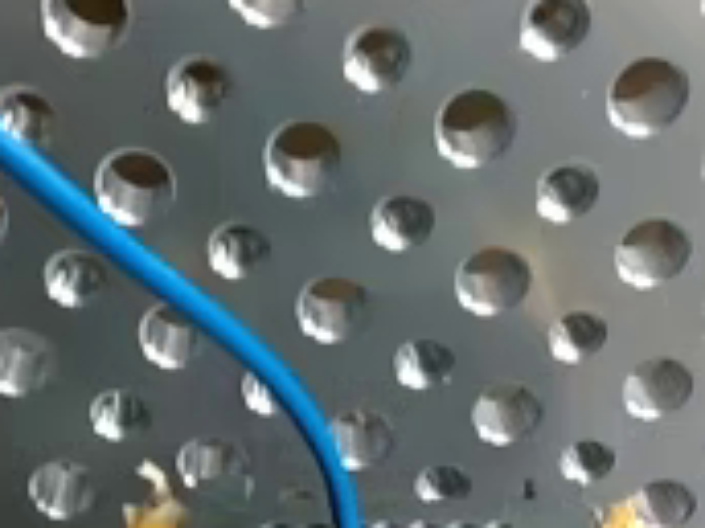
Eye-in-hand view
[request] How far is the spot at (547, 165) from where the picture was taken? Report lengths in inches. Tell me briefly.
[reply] About 5.8 inches from the camera.
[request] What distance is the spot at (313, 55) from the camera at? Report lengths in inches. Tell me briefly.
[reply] Roughly 5.5 inches.
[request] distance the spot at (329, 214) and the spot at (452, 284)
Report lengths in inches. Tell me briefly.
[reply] Approximately 0.7 inches.
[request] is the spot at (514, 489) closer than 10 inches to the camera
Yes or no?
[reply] yes
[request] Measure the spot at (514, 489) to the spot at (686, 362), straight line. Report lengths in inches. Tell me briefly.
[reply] It comes to 1.1 inches.
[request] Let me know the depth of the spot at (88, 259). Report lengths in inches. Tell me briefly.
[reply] Roughly 6.0 inches from the viewpoint.
